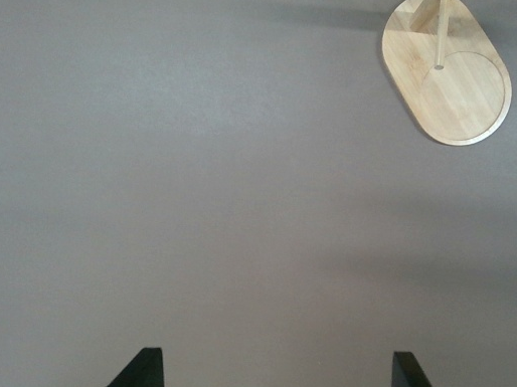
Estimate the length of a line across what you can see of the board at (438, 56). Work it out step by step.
Real size ≈ 22.0 cm
Edge pixels: (406, 0), (486, 137)
Size in the image = √((486 - 406)² + (137 - 0)²) = 159 px
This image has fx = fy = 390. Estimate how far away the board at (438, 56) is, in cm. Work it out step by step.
Depth = focal length · real size / size in the image = 390 · 22.0 / 159 = 54.0 cm
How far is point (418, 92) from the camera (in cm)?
55.0
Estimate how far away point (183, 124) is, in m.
0.580
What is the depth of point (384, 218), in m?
0.597
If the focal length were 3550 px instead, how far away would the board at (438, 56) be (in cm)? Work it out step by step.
Depth = focal length · real size / size in the image = 3550 · 22.0 / 159 = 491.2 cm
